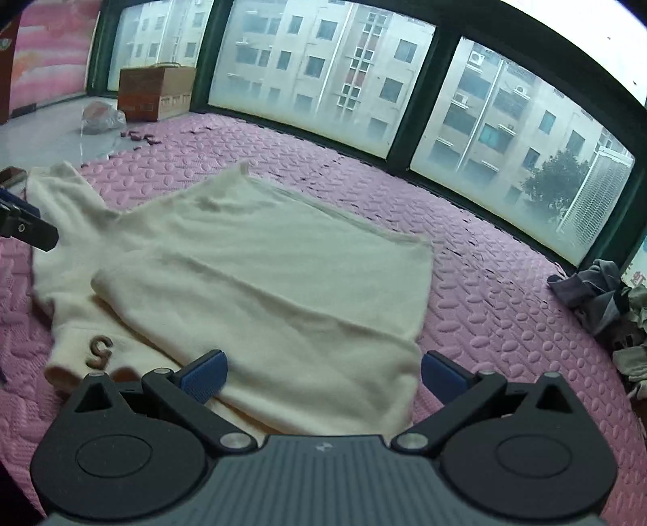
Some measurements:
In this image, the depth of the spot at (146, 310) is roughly 15.3 centimetres.
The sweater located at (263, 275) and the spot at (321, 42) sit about 67.4 centimetres from each other.
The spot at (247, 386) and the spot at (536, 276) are 54.1 centimetres apart.
